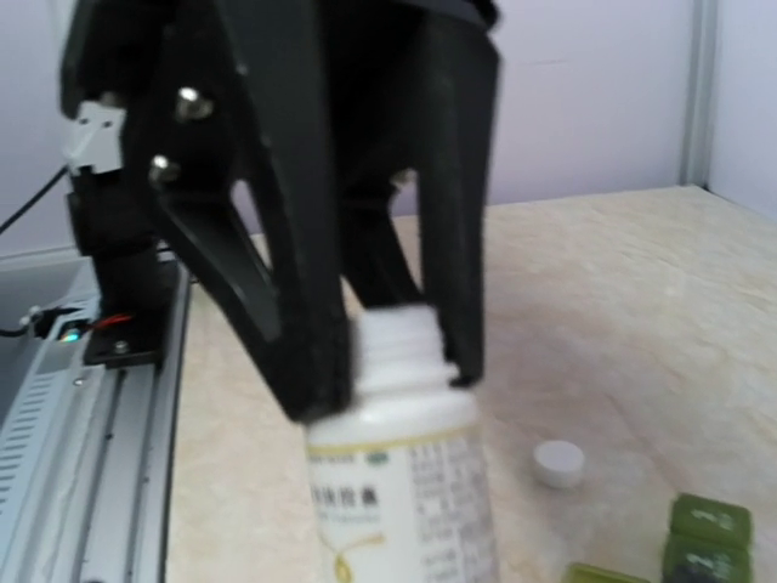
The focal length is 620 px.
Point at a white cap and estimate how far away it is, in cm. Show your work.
Location: (560, 460)
Endpoints: (534, 465), (583, 465)
Size in the image = 583 - 534 = 49 px
Physical size ≈ 2.9 cm
Depth = focal length · physical size / size in the image = 620 · 2.9 / 49 = 36.7 cm
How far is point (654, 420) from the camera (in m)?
0.387
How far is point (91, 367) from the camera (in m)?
0.473
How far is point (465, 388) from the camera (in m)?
0.117
